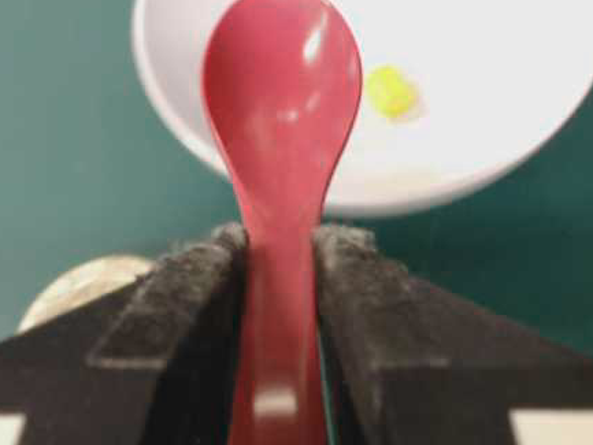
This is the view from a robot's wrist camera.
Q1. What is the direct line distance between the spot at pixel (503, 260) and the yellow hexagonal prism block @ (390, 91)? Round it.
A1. approx. 7 cm

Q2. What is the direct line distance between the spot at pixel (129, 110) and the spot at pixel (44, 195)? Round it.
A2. approx. 5 cm

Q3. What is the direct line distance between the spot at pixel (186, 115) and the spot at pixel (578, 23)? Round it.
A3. approx. 13 cm

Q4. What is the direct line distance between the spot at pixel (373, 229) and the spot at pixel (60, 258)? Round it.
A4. approx. 12 cm

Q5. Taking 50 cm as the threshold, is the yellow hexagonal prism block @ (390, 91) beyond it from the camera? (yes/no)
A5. no

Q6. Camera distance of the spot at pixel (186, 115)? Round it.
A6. approx. 29 cm

